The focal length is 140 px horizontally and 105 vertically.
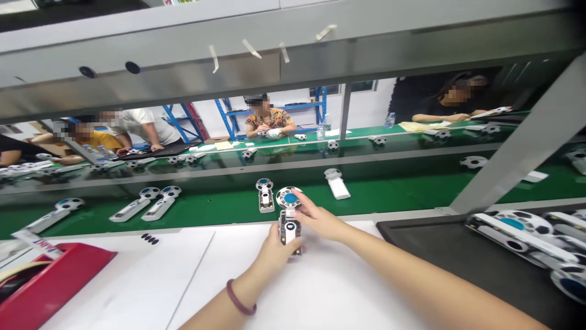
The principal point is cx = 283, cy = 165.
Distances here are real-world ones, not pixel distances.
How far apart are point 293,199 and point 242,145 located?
1.103 meters

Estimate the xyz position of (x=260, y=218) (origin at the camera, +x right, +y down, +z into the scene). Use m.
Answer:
(-0.102, 0.307, 0.629)

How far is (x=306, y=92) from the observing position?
295.7 cm

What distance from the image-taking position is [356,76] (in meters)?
0.807

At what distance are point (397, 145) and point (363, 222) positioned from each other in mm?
1651

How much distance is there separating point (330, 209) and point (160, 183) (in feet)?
7.292

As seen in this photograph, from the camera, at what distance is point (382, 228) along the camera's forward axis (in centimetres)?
32.6

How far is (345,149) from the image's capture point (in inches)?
45.17

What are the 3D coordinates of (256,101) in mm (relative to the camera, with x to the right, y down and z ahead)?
(-224, -721, 1212)

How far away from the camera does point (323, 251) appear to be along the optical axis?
1.035ft

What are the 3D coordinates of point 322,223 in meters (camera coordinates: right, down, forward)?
(0.071, 0.138, 0.260)

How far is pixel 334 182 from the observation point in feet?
1.631

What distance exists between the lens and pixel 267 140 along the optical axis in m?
1.348

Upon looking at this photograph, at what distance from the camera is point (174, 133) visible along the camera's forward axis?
1853 millimetres

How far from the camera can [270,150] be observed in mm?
1311
